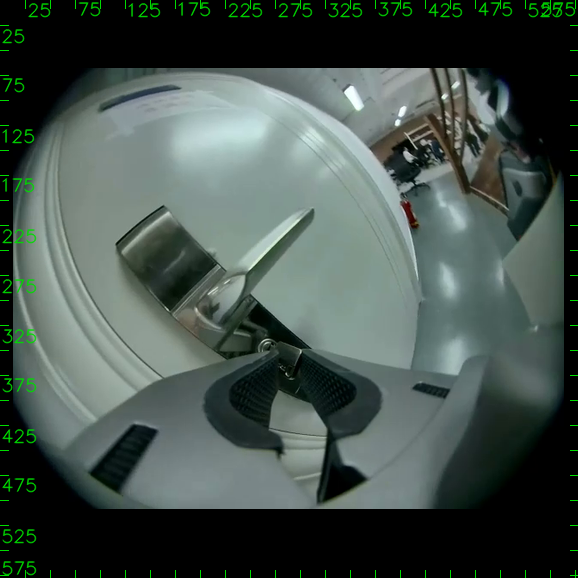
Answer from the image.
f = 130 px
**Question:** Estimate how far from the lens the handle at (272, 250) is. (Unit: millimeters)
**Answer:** 86 millimetres

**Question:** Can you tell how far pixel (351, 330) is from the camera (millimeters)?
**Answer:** 240 millimetres

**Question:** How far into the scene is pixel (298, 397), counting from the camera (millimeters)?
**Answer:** 148 millimetres

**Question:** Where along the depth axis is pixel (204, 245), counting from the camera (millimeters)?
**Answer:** 123 millimetres

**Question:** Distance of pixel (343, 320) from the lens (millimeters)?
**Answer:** 227 millimetres

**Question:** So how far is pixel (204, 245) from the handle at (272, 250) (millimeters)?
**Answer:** 91 millimetres

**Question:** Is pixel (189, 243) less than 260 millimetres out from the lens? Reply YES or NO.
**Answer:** YES

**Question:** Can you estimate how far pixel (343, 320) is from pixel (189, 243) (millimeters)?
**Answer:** 256 millimetres

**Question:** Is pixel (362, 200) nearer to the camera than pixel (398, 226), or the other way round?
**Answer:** Pixel (362, 200)

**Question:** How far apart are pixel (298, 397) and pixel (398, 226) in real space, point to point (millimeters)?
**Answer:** 915 millimetres

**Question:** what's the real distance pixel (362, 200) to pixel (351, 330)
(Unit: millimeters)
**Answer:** 469 millimetres

